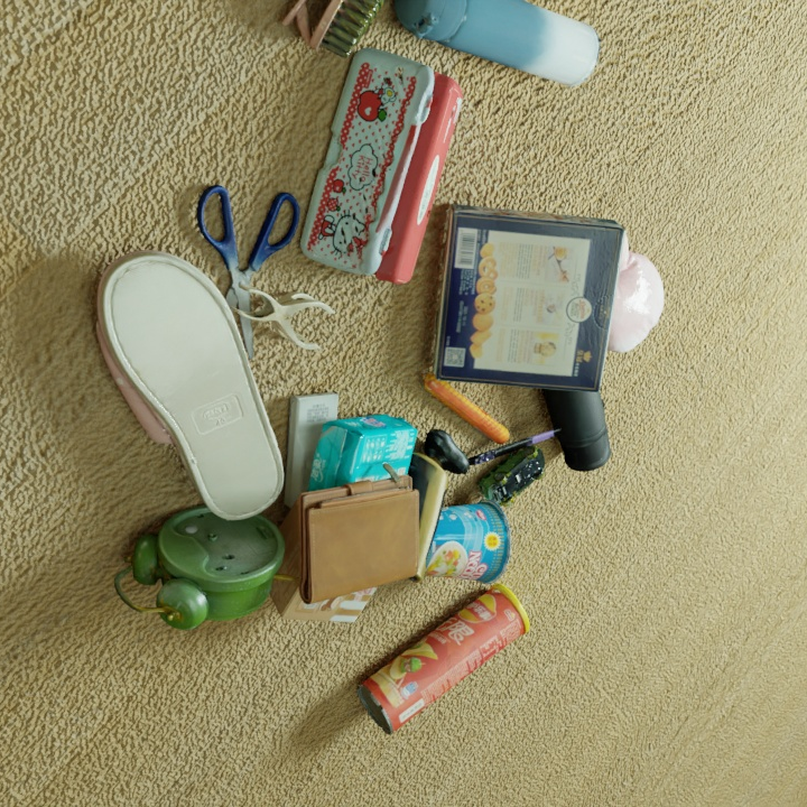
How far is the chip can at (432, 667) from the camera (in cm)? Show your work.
Edge pixels: (368, 712), (518, 600)
Physical span across the view ≈ 22.6 cm
Span in the image = sqrt((518 - 368)^2 + (712 - 600)^2) = 187 px
Focal length ≈ 1030 px
Distance = focal length * physical span / span in the image = 1030 * 22.6 / 187 = 124.5 cm
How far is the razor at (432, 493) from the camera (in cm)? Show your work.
Edge pixels: (466, 456), (414, 578)
Physical span across the view ≈ 14.2 cm
Span in the image = sqrt((466 - 414)^2 + (578 - 456)^2) = 133 px
Distance = focal length * physical span / span in the image = 1030 * 14.2 / 133 = 110.0 cm
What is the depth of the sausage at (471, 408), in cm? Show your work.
Edge pixels: (422, 377), (508, 441)
Physical span across the view ≈ 12.1 cm
Span in the image = sqrt((508 - 422)^2 + (441 - 377)^2) = 107 px
Distance = focal length * physical span / span in the image = 1030 * 12.1 / 107 = 116.5 cm
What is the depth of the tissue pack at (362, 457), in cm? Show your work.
Edge pixels: (313, 457), (416, 441)
Physical span across the view ≈ 10.8 cm
Span in the image = sqrt((416 - 313)^2 + (457 - 441)^2) = 104 px
Distance = focal length * physical span / span in the image = 1030 * 10.8 / 104 = 107.0 cm
